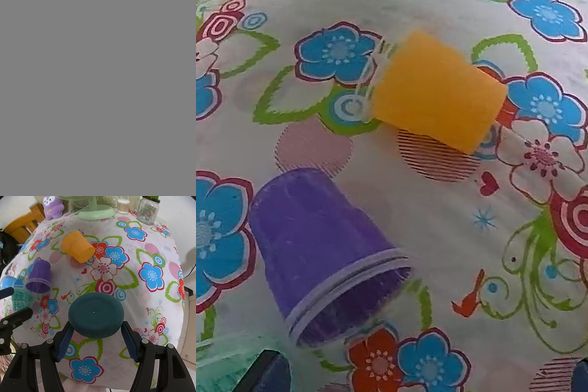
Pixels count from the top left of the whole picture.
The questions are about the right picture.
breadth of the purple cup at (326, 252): 57 millimetres
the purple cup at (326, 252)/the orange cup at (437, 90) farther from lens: The orange cup
